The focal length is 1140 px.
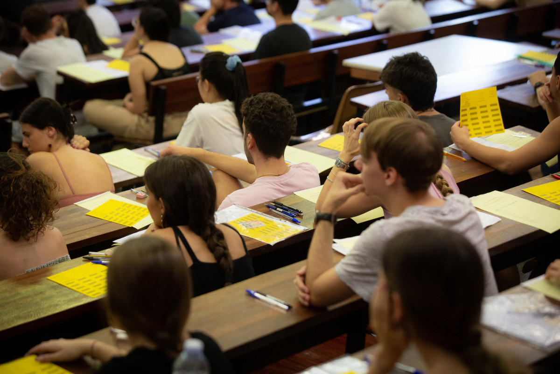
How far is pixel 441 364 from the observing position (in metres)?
2.15

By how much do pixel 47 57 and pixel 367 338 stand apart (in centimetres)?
570

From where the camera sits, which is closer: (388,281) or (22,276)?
(388,281)

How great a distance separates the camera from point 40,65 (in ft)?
32.4

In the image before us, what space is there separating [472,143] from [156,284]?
11.1 ft

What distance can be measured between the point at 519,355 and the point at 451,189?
169cm

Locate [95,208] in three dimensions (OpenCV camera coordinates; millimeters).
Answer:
(-814, 96, 5020)

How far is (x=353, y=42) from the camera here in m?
9.98

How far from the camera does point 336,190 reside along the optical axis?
10.9ft

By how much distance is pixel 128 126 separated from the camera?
8937 millimetres

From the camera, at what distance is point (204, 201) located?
3498 millimetres

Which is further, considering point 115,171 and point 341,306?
point 115,171

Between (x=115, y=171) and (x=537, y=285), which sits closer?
(x=537, y=285)

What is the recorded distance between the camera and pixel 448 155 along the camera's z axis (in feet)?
18.8

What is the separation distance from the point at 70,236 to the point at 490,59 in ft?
16.5

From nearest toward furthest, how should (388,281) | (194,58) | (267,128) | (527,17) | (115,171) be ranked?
(388,281)
(267,128)
(115,171)
(194,58)
(527,17)

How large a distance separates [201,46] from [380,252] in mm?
7850

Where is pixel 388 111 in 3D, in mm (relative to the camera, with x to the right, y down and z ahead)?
(413, -287, 4316)

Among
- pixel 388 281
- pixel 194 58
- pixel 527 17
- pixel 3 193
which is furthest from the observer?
pixel 527 17

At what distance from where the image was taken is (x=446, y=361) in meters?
2.14

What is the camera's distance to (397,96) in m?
5.84

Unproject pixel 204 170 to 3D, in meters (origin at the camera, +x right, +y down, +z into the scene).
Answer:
(-0.24, -0.05, 3.55)

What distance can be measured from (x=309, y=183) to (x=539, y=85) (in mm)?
2540
